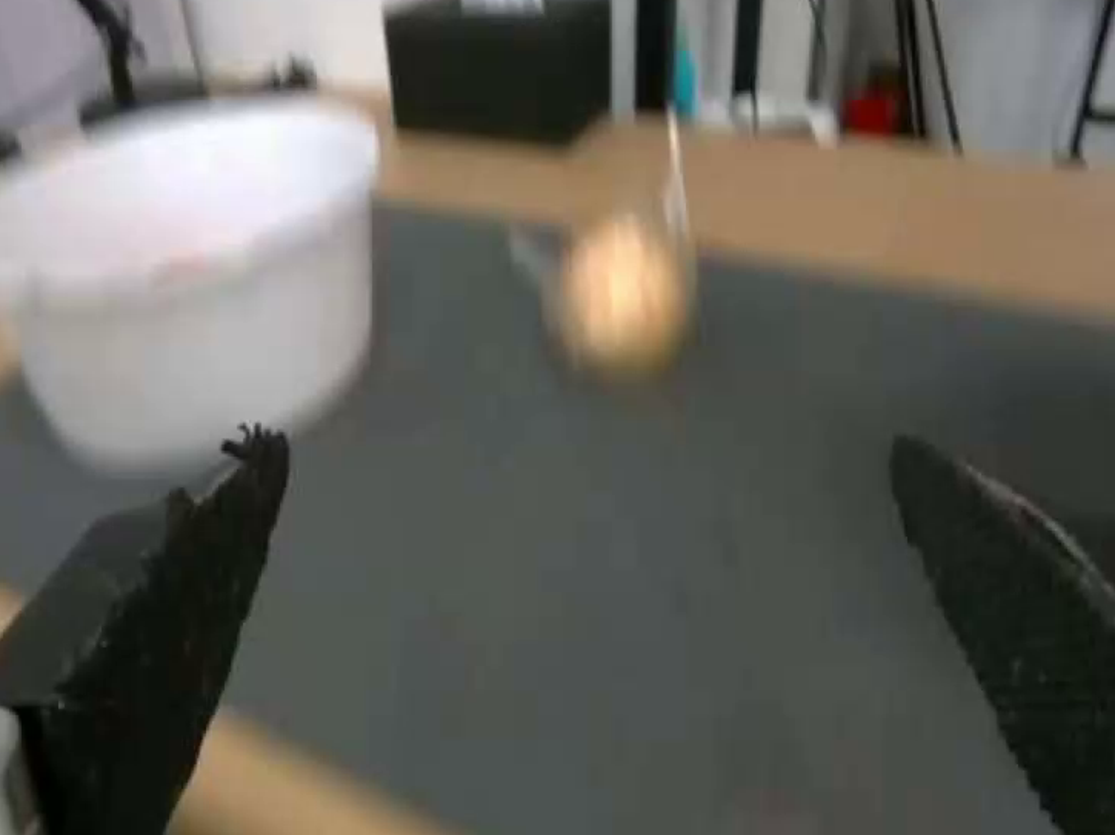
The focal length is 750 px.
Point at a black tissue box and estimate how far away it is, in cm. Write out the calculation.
Position in the image: (474, 69)
Endpoints: (388, 57), (609, 69)
Size in the image = √((609 − 388)² + (69 − 57)²) = 221 px
True size ≈ 22.3 cm
Depth = focal length × true size ÷ size in the image = 750 × 22.3 ÷ 221 = 75.7 cm
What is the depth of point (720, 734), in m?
0.27
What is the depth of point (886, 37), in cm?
257.8
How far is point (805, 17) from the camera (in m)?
1.68
